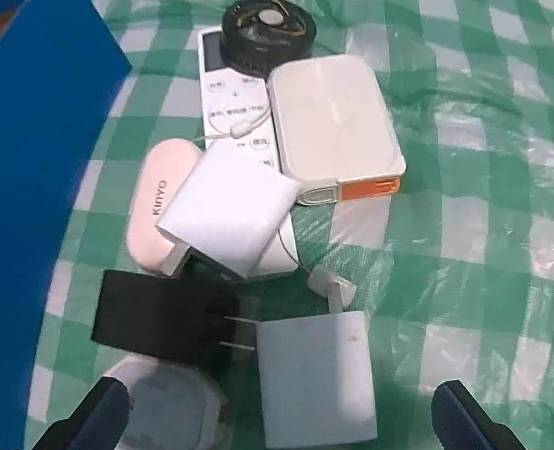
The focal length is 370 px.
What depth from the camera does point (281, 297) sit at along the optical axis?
187 mm

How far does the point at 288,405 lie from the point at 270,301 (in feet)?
0.18

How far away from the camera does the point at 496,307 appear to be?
6.44 inches

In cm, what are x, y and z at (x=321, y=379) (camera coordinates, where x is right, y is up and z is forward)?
(1.9, -6.6, 15.0)

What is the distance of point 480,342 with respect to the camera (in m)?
0.16

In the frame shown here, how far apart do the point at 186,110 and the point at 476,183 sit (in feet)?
0.59

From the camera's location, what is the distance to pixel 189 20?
0.836 feet

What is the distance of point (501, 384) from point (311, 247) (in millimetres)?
124

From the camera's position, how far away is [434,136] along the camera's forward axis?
7.73 inches

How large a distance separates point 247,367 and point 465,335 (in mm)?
111

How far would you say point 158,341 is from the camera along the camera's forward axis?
0.510ft

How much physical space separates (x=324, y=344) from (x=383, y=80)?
0.523 ft

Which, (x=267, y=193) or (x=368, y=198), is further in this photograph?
(x=368, y=198)

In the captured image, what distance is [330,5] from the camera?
0.24 meters

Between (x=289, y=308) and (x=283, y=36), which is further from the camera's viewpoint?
(x=283, y=36)

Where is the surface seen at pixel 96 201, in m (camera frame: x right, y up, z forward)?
(-0.115, 0.018, 0.219)

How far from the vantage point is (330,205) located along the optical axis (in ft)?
0.65

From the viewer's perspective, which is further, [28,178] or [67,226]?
[67,226]

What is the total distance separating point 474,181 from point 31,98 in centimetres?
24.1

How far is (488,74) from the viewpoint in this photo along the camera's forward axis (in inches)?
8.05

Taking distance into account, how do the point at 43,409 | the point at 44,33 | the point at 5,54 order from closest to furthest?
the point at 5,54 < the point at 44,33 < the point at 43,409

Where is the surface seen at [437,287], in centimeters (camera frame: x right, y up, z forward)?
(8.0, -2.9, 17.2)

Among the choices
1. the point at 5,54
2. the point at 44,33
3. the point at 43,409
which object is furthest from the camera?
the point at 43,409
